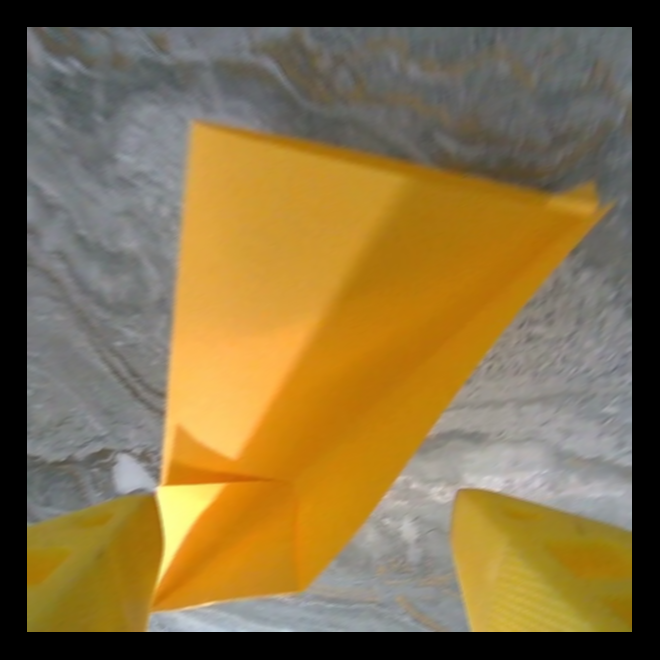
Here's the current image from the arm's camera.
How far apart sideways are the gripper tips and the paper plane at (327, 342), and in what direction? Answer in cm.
Right 0.6 cm

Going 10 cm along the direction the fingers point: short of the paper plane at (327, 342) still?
No

